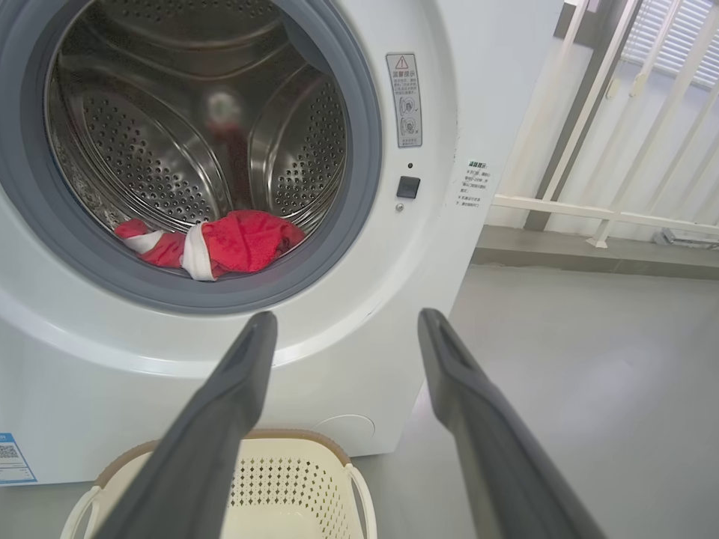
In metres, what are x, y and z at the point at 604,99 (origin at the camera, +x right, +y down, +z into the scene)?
(0.805, -0.560, 1.185)

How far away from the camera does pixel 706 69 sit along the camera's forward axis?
3.794 ft

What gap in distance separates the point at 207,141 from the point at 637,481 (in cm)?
98.8

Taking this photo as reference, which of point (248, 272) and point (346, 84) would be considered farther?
point (248, 272)

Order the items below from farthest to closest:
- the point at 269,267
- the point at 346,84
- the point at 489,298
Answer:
the point at 489,298 > the point at 269,267 > the point at 346,84

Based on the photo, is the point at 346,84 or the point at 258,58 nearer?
the point at 346,84

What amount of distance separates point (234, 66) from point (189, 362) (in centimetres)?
43.8

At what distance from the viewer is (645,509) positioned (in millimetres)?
624

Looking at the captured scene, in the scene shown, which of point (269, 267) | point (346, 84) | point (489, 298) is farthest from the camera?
point (489, 298)

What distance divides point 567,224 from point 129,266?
163.7 centimetres

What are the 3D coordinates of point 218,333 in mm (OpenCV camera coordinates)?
(-164, 74, 419)

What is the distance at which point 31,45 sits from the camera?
0.237 metres

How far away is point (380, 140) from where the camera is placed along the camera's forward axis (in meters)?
0.340

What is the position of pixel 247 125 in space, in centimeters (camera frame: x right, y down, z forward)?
(-18.8, -24.3, 59.8)

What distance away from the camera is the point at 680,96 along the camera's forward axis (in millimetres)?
1192

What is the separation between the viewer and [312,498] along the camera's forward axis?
1.668 feet

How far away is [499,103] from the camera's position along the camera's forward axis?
0.333m

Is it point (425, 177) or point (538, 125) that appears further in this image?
point (538, 125)

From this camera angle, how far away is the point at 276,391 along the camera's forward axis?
46.2 cm

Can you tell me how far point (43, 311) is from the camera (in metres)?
0.345

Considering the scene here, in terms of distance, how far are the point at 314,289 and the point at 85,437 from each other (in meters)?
0.344

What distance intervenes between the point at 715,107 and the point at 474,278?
1.046 meters

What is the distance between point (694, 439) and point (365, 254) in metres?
0.886
